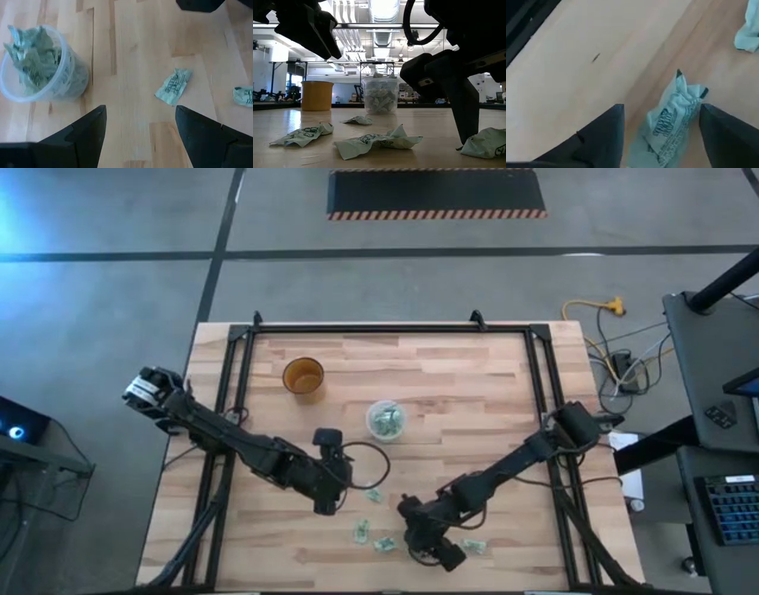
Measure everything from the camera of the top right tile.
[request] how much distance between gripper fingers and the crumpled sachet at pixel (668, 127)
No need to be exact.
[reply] Roughly 1 centimeter
